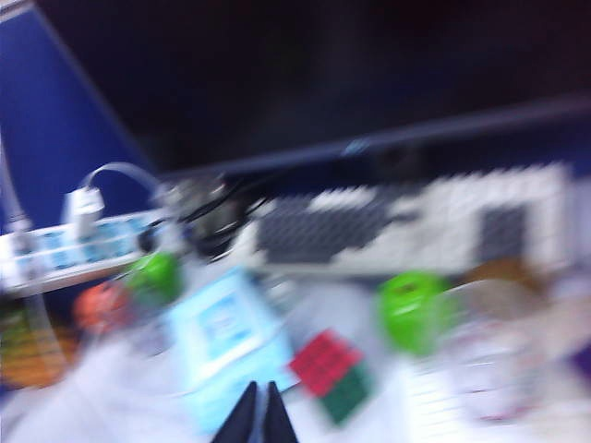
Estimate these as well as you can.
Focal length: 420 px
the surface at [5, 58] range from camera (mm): 625
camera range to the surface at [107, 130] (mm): 779
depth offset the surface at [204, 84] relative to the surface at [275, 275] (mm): -130
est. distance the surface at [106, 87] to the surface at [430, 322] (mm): 455
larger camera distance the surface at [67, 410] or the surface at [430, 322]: surface at [67, 410]
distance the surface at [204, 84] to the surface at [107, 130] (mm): 413
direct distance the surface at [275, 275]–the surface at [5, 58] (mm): 518
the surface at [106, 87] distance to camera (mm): 511
